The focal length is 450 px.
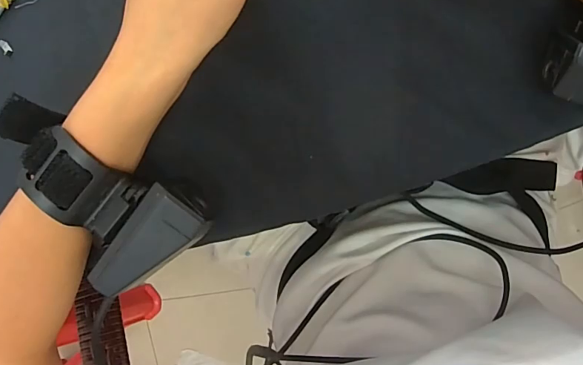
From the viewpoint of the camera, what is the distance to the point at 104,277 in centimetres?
20.9

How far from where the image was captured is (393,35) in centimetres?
22.4

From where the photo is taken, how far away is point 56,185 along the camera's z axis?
0.180 metres

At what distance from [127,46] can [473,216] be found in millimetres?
323

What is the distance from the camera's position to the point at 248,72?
23.4 cm

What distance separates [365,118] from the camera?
0.225 m

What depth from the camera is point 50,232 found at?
0.627 ft

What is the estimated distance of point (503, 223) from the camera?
0.380 m

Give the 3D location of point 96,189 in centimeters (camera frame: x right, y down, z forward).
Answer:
(-8.8, 0.5, 19.4)

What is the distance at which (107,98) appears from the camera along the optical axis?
0.175 m

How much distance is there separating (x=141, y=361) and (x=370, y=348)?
0.897 meters

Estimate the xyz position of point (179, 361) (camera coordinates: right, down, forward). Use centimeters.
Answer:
(-26.2, 44.6, 102.7)

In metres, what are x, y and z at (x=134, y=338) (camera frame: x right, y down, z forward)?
(-0.378, 0.400, 1.040)

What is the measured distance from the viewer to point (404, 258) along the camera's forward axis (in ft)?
1.203
